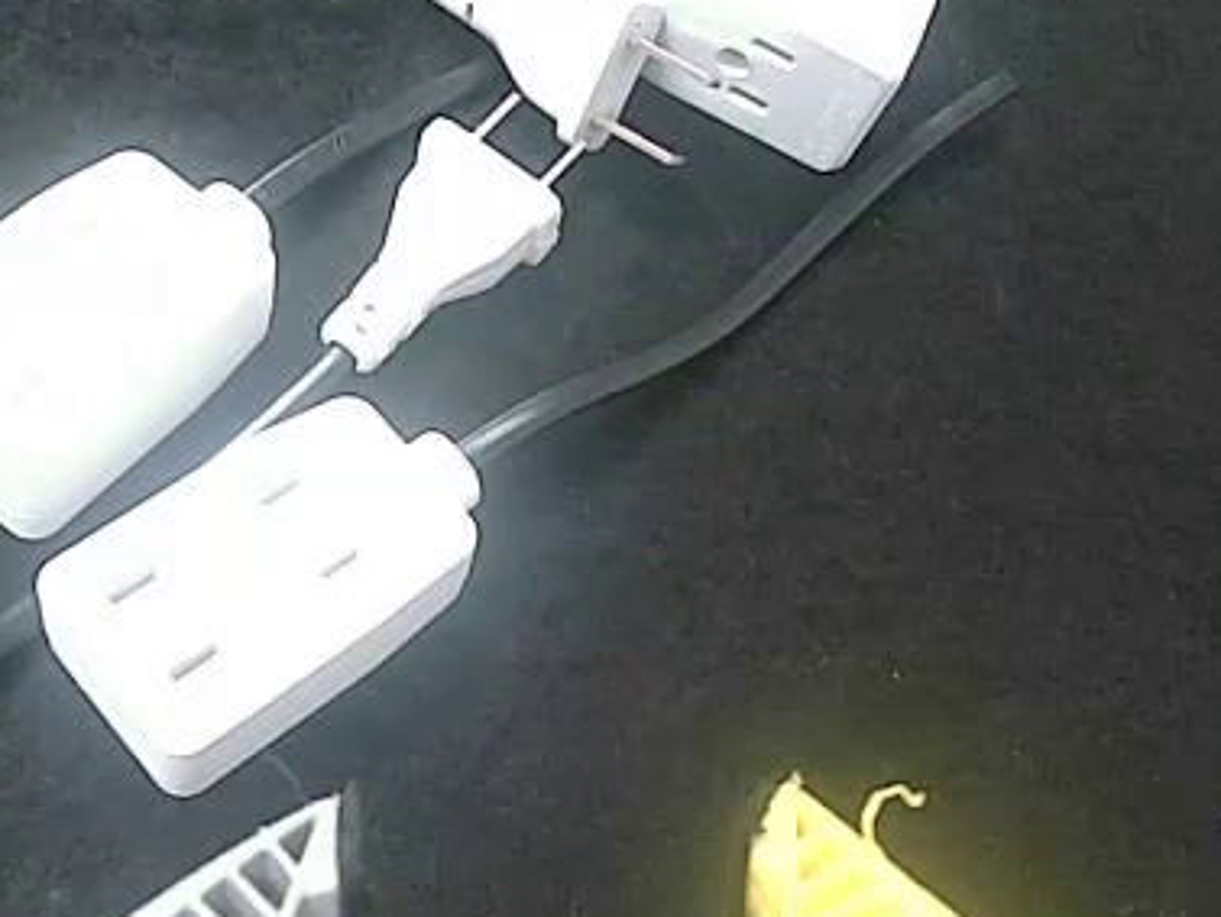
**If I poke the outlet socket on its right side, will it slide toward the centre of the photo?**
No.

**Cropping steadily from the right border, which object starts losing pixels first: the outlet socket or the loose plug?**
The loose plug.

